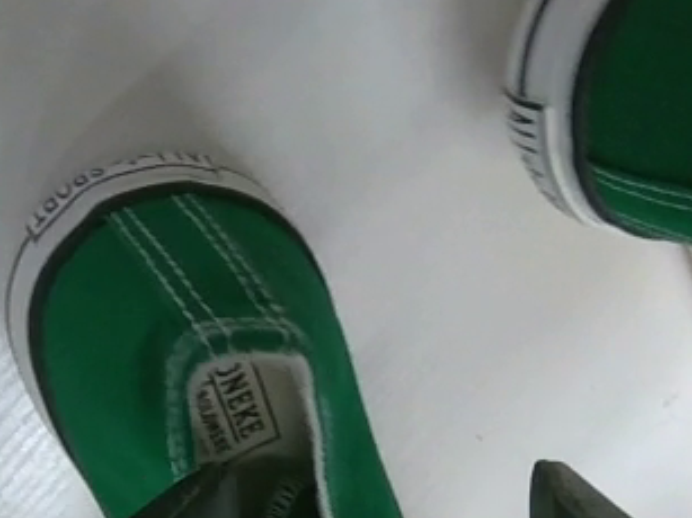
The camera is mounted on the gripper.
In this photo, of point (625, 109) and point (440, 19), the more distant one is point (440, 19).
Comparing how far point (73, 70) and point (289, 179) are from the camera, the farther is point (289, 179).
Point (100, 147) sits 0.190 meters from the camera.
Seen from the camera, point (154, 390) lies at a depth of 0.154 meters.
The camera sees point (50, 257) at a depth of 0.175 meters.
The direct distance between point (154, 390) and point (73, 70) works out to 0.070 meters.
